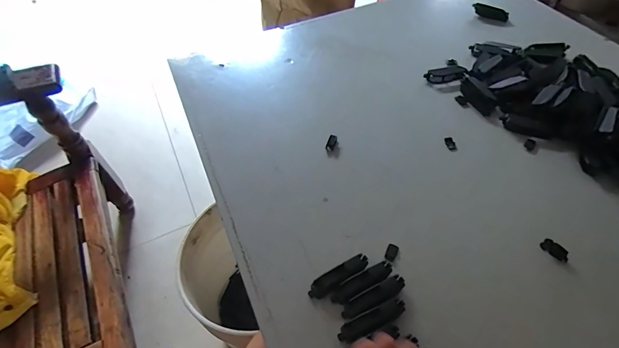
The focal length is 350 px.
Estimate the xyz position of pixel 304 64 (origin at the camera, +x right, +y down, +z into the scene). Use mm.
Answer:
(-9, -207, 655)

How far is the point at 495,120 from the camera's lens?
0.554m

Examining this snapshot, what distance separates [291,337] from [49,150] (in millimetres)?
1464

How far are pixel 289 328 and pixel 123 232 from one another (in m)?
1.007

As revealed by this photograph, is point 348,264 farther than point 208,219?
No

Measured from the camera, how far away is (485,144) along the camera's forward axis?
521mm

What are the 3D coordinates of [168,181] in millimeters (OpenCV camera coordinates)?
(-518, 28, 1277)

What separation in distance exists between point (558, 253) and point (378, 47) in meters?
0.473

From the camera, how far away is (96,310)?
25.57 inches

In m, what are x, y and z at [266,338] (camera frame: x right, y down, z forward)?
(-0.046, 0.175, 0.370)

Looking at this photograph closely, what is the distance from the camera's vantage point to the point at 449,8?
755mm

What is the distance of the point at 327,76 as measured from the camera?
0.627 metres

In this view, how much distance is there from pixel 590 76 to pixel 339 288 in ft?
1.789

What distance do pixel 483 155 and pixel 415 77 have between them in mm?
197

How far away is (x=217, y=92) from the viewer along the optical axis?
0.622 m

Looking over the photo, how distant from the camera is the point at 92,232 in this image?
0.769 metres

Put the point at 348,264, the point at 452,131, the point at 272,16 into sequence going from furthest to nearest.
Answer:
the point at 272,16, the point at 452,131, the point at 348,264

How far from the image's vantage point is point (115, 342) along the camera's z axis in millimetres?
624

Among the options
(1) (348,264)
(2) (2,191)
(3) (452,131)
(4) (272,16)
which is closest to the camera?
(1) (348,264)

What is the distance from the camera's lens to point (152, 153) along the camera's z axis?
4.597 ft

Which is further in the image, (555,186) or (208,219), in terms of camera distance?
(208,219)

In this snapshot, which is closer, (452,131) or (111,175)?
(452,131)

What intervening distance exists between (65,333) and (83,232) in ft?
0.737
